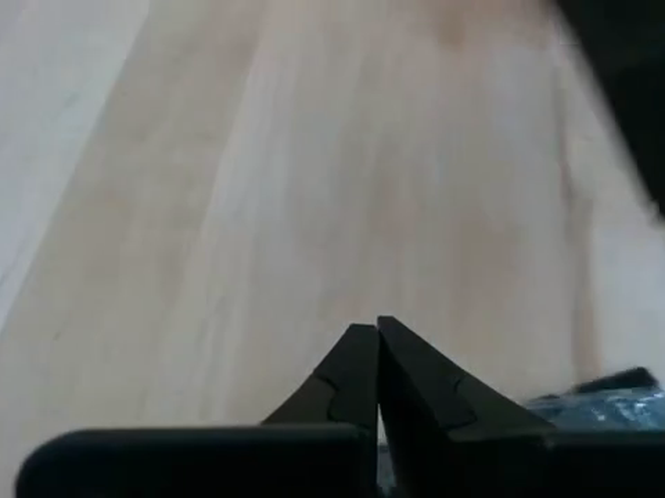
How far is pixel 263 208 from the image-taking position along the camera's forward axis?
0.508 ft

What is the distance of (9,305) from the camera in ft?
0.424

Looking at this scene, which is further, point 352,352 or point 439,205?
point 439,205

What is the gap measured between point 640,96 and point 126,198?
0.142 meters

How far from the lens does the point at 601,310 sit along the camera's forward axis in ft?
0.527

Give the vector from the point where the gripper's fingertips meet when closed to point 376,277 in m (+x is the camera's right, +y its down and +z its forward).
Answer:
(0.005, -0.011, 0.042)

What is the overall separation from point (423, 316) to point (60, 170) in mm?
130

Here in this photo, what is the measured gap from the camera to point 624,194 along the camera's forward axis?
18.5 centimetres

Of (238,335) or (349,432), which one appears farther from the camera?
(238,335)

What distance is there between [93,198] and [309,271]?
0.245ft

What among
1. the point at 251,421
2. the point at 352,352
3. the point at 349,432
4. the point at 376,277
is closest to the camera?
the point at 349,432

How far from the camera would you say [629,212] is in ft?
0.596

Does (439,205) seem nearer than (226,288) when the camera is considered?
No

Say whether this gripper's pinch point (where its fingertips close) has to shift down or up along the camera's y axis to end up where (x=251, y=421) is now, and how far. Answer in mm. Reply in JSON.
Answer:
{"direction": "down", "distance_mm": 29}

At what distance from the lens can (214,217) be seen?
5.92 inches

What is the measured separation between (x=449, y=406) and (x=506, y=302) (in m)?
0.102

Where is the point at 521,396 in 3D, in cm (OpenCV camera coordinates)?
(5.9, 4.6, 14.0)

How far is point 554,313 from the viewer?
157 millimetres

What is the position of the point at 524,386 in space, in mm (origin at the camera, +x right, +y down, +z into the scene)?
(61, 44, 142)

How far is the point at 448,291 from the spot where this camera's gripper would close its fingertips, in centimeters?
5.4

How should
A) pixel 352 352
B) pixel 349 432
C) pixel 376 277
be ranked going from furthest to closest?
pixel 376 277, pixel 352 352, pixel 349 432

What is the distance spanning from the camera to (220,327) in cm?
13.6

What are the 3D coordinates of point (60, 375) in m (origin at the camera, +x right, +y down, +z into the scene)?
(-0.076, 0.036, 0.124)

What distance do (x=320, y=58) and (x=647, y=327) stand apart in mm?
162

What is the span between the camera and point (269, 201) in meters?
0.156

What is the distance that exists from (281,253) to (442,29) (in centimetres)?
13.5

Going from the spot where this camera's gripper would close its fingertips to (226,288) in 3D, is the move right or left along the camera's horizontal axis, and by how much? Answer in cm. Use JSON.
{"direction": "left", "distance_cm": 4.3}
